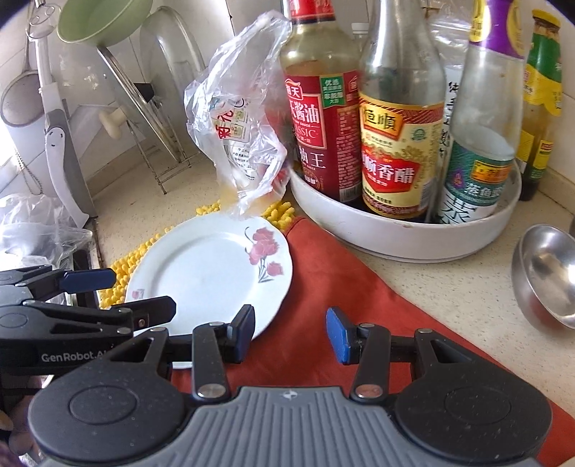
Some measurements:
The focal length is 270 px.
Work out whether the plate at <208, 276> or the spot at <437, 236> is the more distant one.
plate at <208, 276>
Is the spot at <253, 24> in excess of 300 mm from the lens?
Nope
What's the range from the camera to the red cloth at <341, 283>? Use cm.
21.7
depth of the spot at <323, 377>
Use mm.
185
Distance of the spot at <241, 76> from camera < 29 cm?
Yep
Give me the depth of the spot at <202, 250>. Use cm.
27.6
